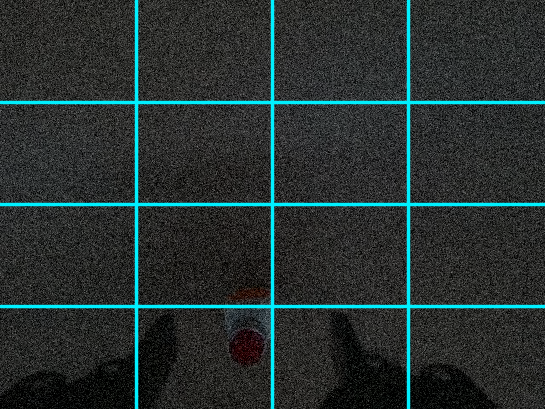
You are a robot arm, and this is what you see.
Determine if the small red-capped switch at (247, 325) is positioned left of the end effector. Yes
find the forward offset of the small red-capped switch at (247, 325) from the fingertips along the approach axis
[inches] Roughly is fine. 3 inches
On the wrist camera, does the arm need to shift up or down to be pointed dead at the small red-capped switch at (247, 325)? Down
